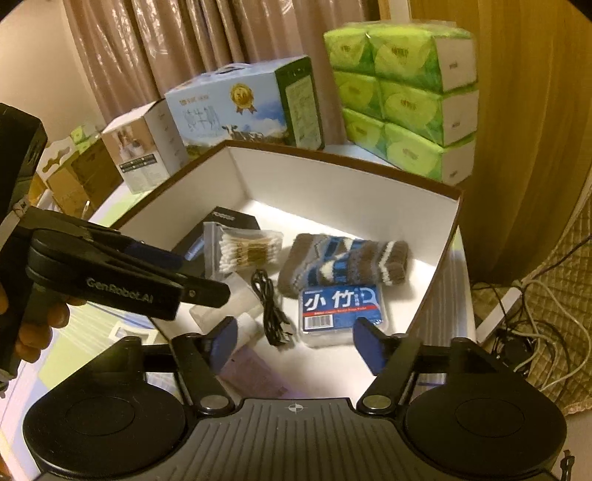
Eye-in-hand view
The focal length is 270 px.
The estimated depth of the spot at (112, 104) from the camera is 139.2 cm.
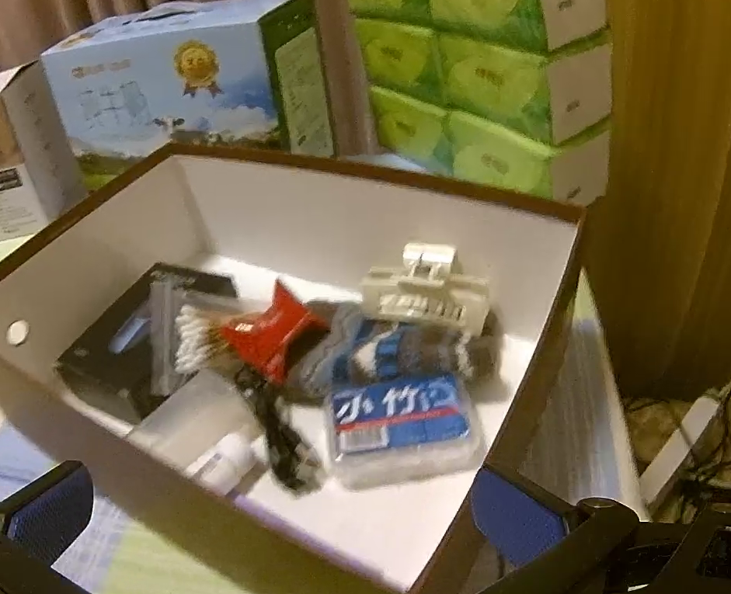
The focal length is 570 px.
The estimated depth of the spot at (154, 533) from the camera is 31.0 cm.
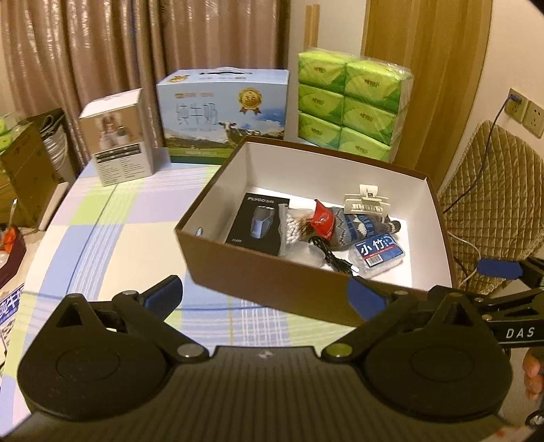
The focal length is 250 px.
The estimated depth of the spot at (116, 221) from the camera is 44.0 cm.
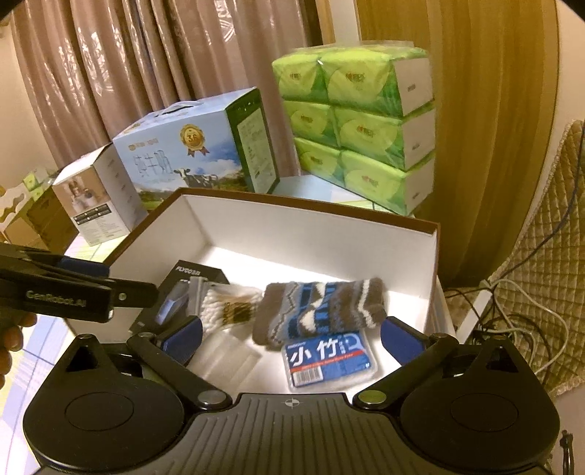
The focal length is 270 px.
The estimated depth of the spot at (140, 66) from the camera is 94.3 cm.
